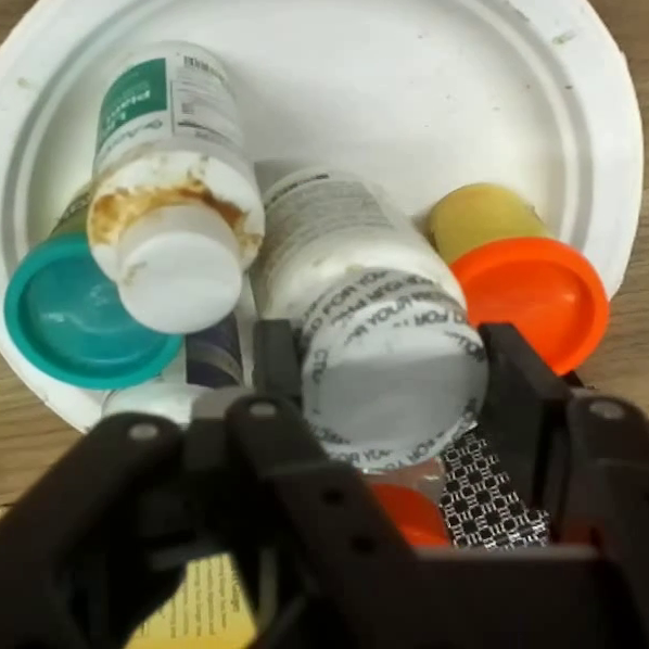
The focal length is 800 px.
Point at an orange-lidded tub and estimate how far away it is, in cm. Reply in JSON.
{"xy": [526, 292], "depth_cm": 23.2}
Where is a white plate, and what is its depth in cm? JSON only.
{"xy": [392, 51], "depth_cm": 24.2}
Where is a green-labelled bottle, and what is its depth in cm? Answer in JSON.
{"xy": [176, 183], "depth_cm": 17.7}
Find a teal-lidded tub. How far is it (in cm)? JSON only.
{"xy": [91, 316], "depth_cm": 22.6}
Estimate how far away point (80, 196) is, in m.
0.25
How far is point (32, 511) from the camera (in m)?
0.10
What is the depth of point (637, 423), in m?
0.12
